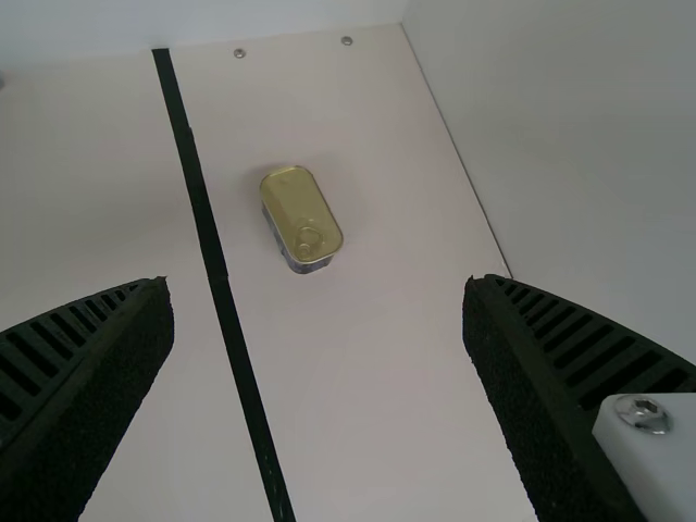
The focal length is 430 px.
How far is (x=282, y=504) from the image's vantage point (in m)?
0.372

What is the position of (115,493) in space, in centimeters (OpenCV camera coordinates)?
(-19.4, 19.4, 35.2)

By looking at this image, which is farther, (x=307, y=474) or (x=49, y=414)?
(x=307, y=474)

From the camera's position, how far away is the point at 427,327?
0.450 meters

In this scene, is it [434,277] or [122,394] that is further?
[434,277]

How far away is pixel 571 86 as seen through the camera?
1.177 feet

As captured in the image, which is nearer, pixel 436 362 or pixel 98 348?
pixel 98 348

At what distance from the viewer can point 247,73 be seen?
50.9cm

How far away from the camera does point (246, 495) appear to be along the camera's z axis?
36.9 cm

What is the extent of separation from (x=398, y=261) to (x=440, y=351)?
0.345 feet

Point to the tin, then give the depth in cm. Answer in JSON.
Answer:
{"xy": [301, 218], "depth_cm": 41.3}

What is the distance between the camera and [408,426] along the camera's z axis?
0.413 metres

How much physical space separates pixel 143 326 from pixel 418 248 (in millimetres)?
399

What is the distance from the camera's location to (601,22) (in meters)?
0.320

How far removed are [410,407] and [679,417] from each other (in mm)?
381

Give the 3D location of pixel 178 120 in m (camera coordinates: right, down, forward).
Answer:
(-0.189, -0.156, 0.473)

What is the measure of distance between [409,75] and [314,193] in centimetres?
24.6

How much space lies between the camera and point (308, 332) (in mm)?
425
